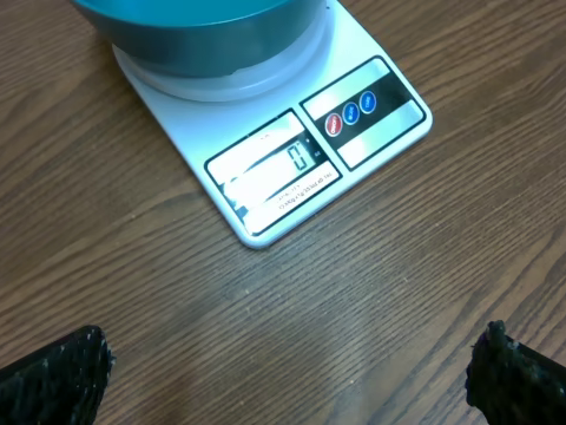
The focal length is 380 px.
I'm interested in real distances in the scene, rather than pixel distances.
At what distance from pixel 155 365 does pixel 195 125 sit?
14.4 cm

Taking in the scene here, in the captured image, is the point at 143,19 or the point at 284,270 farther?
the point at 284,270

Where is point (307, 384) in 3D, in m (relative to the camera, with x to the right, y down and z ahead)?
(0.014, 0.099, 0.219)

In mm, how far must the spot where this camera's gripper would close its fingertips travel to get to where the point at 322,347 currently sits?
139

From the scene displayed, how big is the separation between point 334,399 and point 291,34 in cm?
20.5

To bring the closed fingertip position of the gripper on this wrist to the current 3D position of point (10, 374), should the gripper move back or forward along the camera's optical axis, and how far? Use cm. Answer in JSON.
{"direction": "back", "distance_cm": 2.6}

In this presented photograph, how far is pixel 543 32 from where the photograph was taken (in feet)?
0.952

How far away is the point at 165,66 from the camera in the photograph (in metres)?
0.209

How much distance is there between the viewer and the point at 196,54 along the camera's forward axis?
0.626 ft

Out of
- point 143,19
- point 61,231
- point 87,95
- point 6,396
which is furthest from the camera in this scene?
point 87,95

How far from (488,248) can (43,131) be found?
0.307 metres

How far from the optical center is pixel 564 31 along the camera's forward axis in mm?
290

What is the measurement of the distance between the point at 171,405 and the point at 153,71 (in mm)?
192

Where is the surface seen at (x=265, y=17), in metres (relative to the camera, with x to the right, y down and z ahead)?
(-0.008, -0.088, 0.173)

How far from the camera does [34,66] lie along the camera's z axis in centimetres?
28.1

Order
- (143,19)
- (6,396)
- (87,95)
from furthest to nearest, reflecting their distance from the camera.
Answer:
(87,95) > (143,19) > (6,396)

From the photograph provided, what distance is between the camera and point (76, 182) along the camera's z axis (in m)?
0.255

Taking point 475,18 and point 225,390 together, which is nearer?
point 225,390

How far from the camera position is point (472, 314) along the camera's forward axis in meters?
0.229

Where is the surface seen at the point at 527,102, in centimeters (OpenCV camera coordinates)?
(17.9, -8.1, 27.2)

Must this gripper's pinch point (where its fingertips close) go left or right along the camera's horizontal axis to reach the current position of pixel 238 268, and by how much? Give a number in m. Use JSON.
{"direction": "left", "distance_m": 0.030}

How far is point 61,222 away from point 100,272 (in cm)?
4.3

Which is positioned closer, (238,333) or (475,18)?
(238,333)

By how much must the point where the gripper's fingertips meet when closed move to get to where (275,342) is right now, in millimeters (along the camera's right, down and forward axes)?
(-7, 43, 130)

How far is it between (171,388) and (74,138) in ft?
0.575

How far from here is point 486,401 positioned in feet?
0.301

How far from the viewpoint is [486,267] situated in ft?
0.779
